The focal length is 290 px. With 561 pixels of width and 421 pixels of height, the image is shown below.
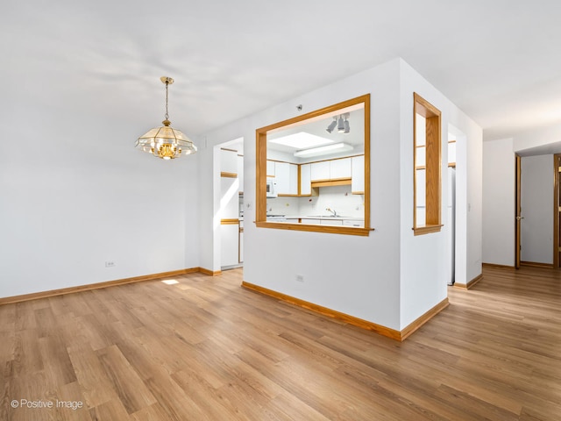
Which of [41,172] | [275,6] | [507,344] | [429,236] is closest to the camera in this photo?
[275,6]

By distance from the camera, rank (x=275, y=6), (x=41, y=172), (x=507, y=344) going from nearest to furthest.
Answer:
1. (x=275, y=6)
2. (x=507, y=344)
3. (x=41, y=172)

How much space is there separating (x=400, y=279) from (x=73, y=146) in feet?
15.4

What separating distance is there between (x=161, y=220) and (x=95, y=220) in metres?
1.00

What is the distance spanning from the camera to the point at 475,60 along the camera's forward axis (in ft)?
8.88

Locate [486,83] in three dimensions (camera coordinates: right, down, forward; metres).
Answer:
(2.28, -1.40, 3.19)

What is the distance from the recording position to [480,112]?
13.5 ft

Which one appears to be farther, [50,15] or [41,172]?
[41,172]

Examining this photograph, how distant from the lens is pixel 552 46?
2484 mm

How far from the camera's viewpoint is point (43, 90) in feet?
11.1

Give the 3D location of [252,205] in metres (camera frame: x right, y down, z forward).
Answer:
(-0.43, -0.07, 4.34)

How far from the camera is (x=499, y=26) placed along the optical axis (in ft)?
7.23

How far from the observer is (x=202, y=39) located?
2.39 m

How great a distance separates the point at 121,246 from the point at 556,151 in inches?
324

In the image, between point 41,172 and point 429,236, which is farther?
point 41,172

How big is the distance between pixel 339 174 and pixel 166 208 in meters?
3.86

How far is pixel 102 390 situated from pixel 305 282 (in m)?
2.19

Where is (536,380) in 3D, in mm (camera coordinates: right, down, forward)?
(1792, 1190, 2021)

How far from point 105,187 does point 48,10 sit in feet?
9.46

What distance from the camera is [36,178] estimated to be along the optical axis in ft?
12.9

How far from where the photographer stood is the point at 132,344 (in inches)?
101

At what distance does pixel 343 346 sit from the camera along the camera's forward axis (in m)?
2.48

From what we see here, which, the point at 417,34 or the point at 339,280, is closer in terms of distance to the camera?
the point at 417,34
